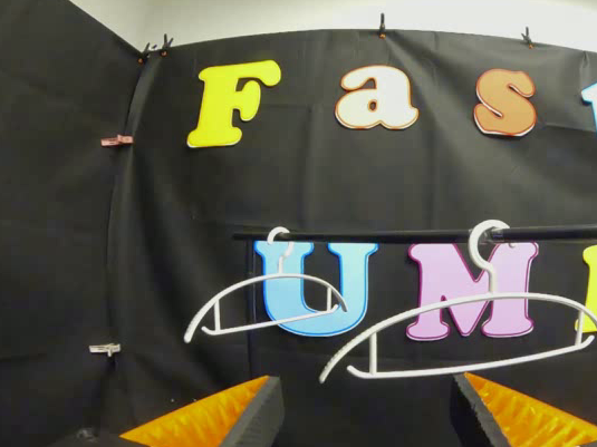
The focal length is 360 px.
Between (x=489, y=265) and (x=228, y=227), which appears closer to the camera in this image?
(x=489, y=265)

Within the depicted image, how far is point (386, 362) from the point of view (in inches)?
35.30

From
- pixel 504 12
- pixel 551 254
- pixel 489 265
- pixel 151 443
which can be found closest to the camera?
pixel 151 443

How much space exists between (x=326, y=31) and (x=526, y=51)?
2.258ft

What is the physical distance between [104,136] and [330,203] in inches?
31.36

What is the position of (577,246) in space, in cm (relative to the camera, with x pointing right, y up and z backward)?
(77.1, -8.1, -77.3)

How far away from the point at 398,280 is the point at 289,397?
508 mm

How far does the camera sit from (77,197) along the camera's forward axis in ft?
3.078

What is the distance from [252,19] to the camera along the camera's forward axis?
113.7 centimetres

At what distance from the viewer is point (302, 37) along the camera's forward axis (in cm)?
106.0

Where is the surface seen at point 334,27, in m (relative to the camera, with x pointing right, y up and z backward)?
(0.091, 0.774, -1.065)

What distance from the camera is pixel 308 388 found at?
3.038 feet

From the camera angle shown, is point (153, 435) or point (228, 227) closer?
point (153, 435)

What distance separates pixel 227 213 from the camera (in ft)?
3.367

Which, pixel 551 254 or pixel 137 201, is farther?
pixel 137 201

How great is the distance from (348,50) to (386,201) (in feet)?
1.899

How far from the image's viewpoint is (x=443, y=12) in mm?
996

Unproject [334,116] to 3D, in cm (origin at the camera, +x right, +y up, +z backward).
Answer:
(9.6, 35.7, -100.0)

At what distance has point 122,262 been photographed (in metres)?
1.046

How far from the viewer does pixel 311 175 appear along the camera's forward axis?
3.258 feet

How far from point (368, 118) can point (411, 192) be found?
27.6cm

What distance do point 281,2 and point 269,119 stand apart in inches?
23.92

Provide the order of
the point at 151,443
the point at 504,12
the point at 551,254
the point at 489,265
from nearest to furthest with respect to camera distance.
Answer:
1. the point at 151,443
2. the point at 489,265
3. the point at 551,254
4. the point at 504,12
